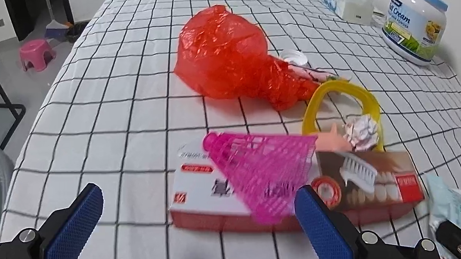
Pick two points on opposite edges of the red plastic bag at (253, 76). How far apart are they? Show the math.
Physical size: about 13.7 cm
Opposite edges: (181, 29), (296, 104)
Apparent size = sqrt((296 - 181)^2 + (104 - 29)^2) = 137 px
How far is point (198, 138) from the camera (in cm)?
22.3
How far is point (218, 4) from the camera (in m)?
0.473
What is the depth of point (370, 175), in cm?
14.7
